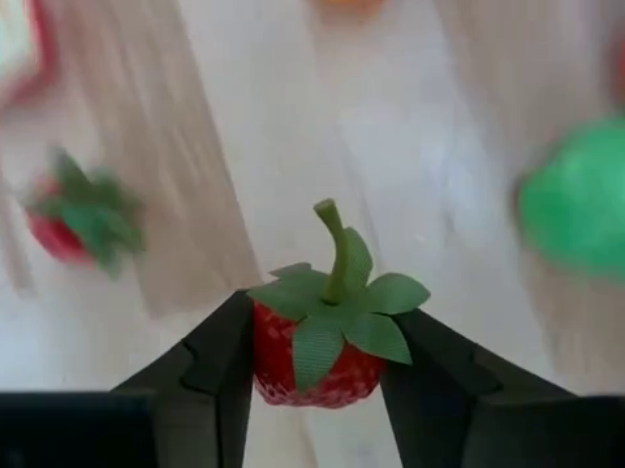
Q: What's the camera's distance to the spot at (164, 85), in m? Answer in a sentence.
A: The spot at (164, 85) lies at roughly 0.160 m from the camera.
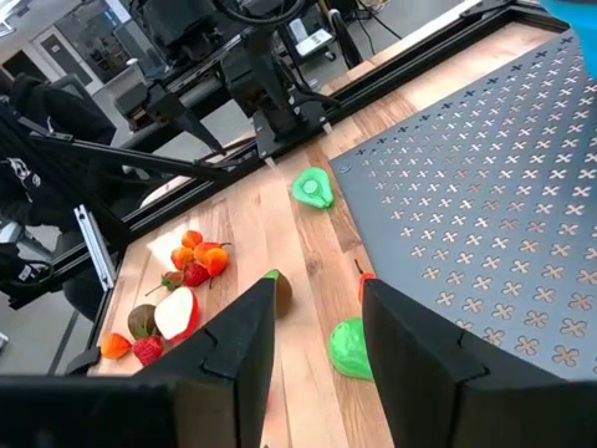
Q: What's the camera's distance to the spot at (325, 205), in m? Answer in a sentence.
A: The spot at (325, 205) lies at roughly 0.498 m from the camera.
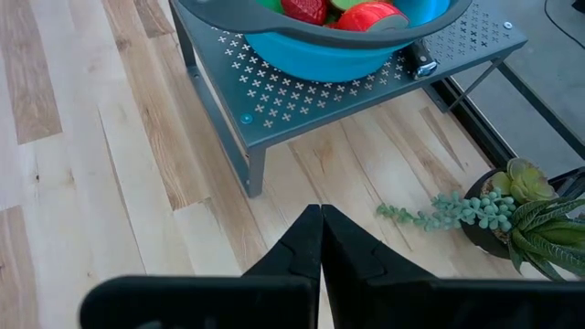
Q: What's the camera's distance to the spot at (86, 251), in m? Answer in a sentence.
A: The spot at (86, 251) lies at roughly 0.303 m from the camera.
